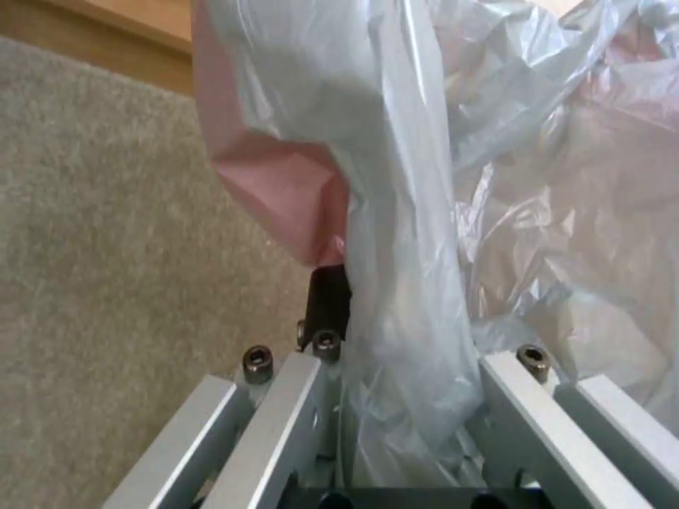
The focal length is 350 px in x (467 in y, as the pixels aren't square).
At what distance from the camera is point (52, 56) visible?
1.179 feet

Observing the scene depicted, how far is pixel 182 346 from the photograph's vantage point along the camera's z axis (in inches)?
12.50

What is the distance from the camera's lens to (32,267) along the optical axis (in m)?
0.30

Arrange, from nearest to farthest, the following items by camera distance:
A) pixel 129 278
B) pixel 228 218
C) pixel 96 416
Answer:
pixel 96 416
pixel 129 278
pixel 228 218

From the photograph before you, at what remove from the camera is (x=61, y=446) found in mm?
265

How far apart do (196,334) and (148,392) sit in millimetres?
52

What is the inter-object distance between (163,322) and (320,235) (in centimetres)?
25.6

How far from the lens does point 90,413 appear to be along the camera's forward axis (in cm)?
27.8

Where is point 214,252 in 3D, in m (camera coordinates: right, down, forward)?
(-0.129, -0.002, 0.355)

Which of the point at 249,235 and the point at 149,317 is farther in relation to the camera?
the point at 249,235

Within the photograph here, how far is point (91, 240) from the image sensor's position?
319 millimetres

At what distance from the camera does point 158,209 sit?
1.144 ft

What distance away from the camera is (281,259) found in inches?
14.93

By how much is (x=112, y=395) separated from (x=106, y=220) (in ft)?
0.41

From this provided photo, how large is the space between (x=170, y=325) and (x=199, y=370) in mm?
42

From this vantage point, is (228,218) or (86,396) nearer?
(86,396)

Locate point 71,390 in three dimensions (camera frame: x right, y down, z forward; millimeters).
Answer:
(-219, 83, 278)

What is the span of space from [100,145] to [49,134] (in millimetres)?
42

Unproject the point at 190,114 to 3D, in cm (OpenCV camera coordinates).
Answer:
(-17.1, -11.9, 39.4)

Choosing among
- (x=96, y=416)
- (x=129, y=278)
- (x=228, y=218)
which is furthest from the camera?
(x=228, y=218)

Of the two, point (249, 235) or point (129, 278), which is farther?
point (249, 235)

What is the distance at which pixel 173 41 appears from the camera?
1.160 feet

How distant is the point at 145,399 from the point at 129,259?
0.10m
